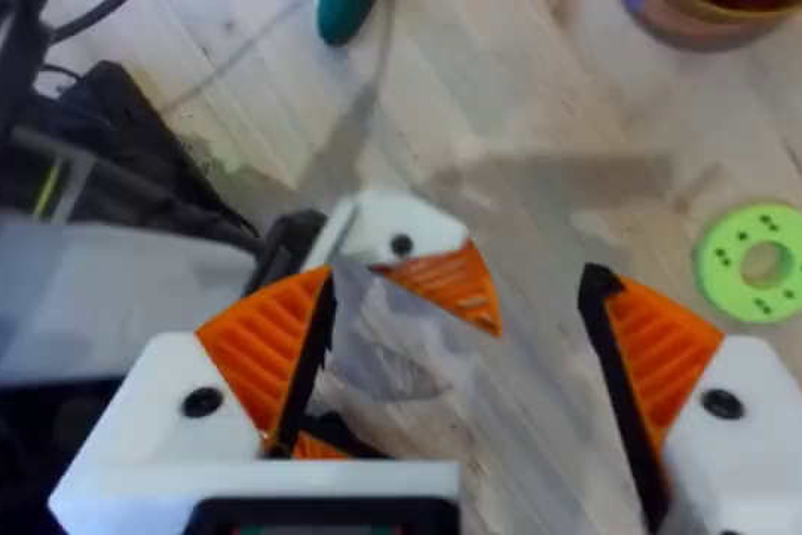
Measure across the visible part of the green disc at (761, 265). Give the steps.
Real size ≈ 8.6 cm
Endpoints: (761, 204), (761, 321)
Size in pixels = 321 − 204 = 117 px
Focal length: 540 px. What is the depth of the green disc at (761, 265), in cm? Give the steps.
Depth = focal length × real size / size in pixels = 540 × 8.6 / 117 = 39.7 cm
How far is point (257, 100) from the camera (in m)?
0.420
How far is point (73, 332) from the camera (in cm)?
18.7
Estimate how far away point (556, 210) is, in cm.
41.6
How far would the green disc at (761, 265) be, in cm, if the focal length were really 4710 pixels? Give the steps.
Depth = focal length × real size / size in pixels = 4710 × 8.6 / 117 = 346.2 cm
